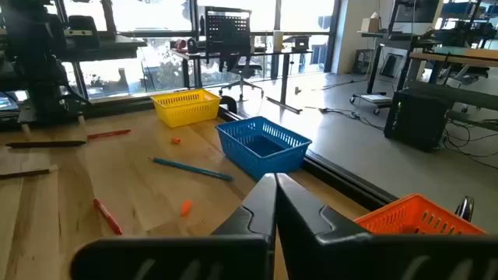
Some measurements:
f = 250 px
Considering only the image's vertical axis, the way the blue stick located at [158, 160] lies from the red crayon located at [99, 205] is up.
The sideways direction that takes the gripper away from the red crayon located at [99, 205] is right.
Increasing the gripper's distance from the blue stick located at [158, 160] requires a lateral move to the right.
